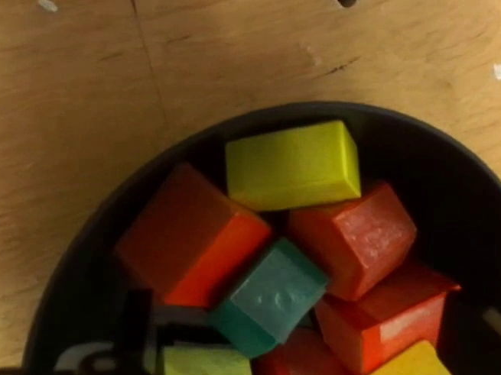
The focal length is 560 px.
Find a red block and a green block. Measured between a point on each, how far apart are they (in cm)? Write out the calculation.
Red block: at (189, 244), depth ≈ 17.3 cm
Green block: at (278, 292), depth ≈ 18.5 cm
Difference in the image plane ≈ 3.3 cm
Depth difference = 18.5 - 17.3 = 1.2 cm
Total distance = √(difference in the image plane² + depth difference²) = √(3.3² + 1.2²) = 3.5 cm
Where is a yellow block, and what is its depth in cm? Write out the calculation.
Position in the image: (291, 166)
Edges: (285, 130), (298, 206)
Span in the image = √((298 - 285)² + (206 - 130)²) = 77 px
Real span ≈ 2.4 cm
Distance from the camera = focal length · real span / span in the image = 560 · 2.4 / 77 = 17.5 cm
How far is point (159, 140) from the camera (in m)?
0.207
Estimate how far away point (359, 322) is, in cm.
19.2
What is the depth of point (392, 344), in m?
0.196
